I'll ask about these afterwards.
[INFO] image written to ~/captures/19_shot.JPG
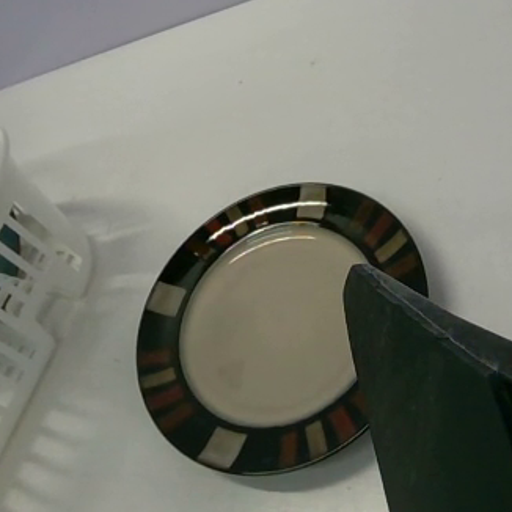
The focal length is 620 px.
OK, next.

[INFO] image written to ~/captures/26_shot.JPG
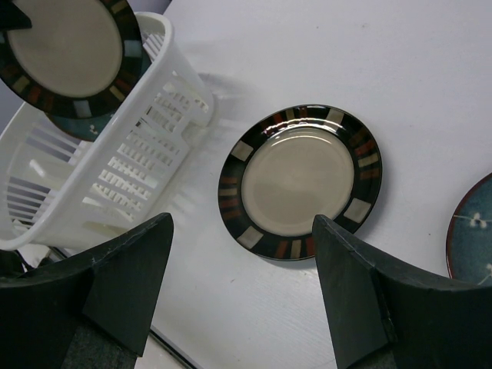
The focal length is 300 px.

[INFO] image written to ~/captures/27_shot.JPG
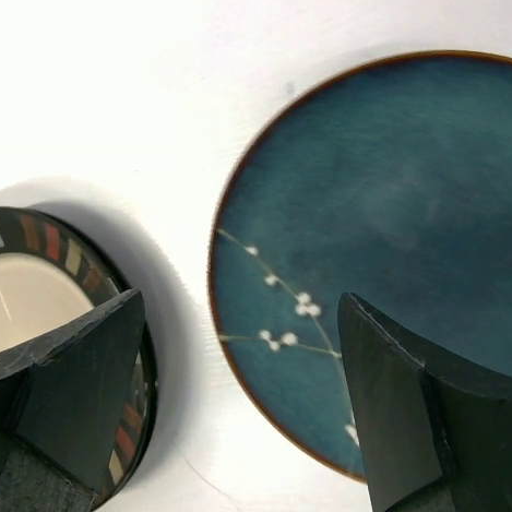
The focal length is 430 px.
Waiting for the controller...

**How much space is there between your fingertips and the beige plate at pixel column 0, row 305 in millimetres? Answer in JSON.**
{"estimate_mm": 246}

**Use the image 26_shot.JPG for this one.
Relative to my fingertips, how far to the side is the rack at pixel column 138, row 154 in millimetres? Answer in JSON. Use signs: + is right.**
{"right_mm": -168}

